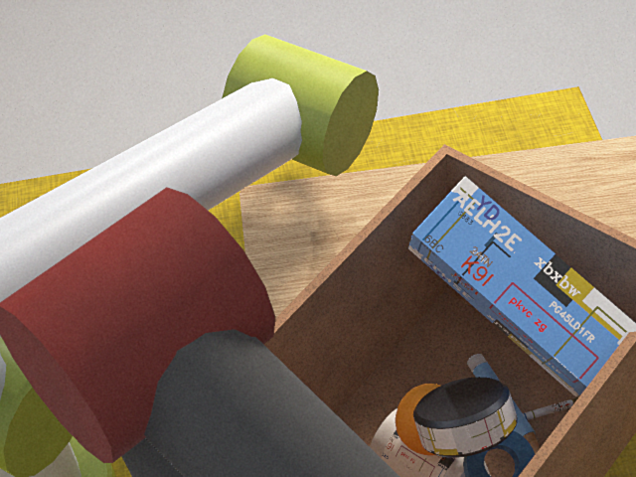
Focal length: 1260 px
- farther target (the spot at pixel column 561, row 416, the can at column 465, row 416): spot at pixel column 561, row 416
- further back: the box at column 521, row 286 or the spot at pixel column 459, row 307: spot at pixel column 459, row 307
- the box at column 521, row 286 ↔ the spot at pixel column 51, row 372 distance (centimeters): 50
- viewer distance to the spot at pixel column 619, row 96 (centimeters): 283
